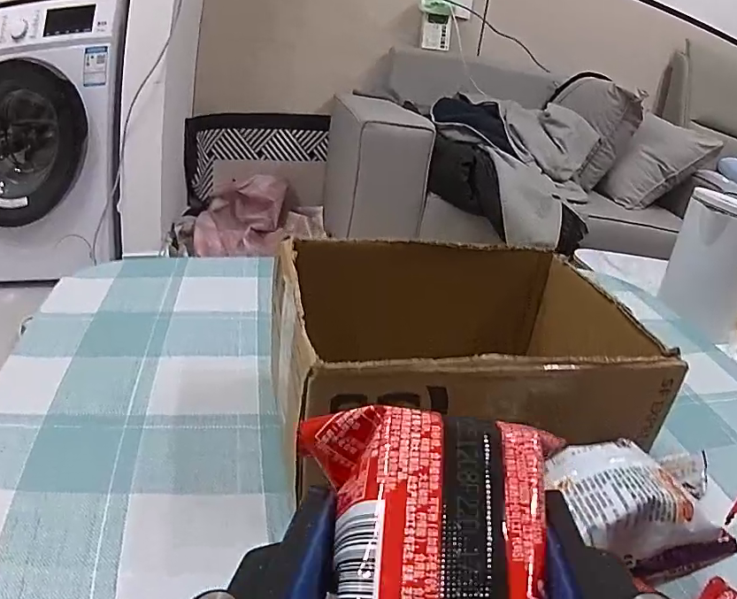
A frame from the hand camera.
Need depth of the white cylindrical bin near (710, 267) from the camera. Give it in cm. Just the number.
71.3
I'd like the distance from the camera to the cardboard box near (476, 338). Give it in cm. Just the number.
40.3
Does the grey sofa near (636, 224) lie farther from the camera than the teal-and-white checked cloth near (113, 382)?
Yes
How far is the white packet near (626, 497) from me, looking through this camera, in cm? Just the number.
19.1
Depth comparison between the red snack packet near (427, 541) and the washing machine near (25, 143): which is farther?
washing machine
Work out how far the surface at (126, 42) is from the camera's viewpoint. Give it in cm. Just the number.
126.5
